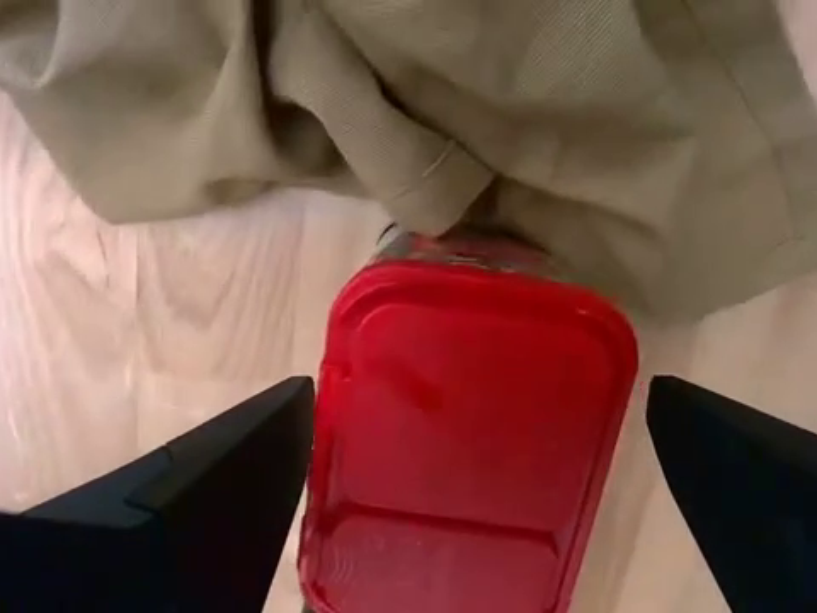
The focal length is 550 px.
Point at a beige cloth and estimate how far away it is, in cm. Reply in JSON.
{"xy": [390, 103], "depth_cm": 10.6}
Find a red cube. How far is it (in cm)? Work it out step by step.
Pixel: (467, 433)
Edge pixels: (315, 413), (615, 446)
Span in pixels = √((615 − 315)² + (446 − 413)²) = 302 px
Real span ≈ 4.5 cm
Distance from the camera = focal length × real span / span in pixels = 550 × 4.5 / 302 = 8.2 cm
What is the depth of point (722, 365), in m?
0.165
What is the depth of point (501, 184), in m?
0.127
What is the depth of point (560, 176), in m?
0.108
